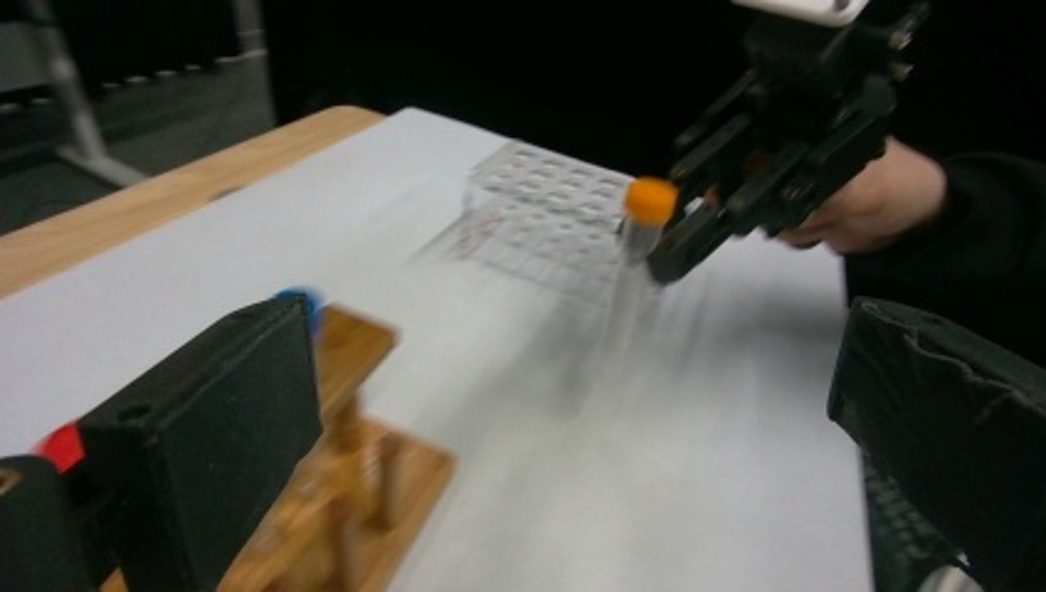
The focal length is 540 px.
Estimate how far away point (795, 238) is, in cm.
30.0
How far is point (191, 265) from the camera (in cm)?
36.8
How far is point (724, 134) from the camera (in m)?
0.271
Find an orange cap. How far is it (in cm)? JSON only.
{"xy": [652, 193], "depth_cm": 22.7}
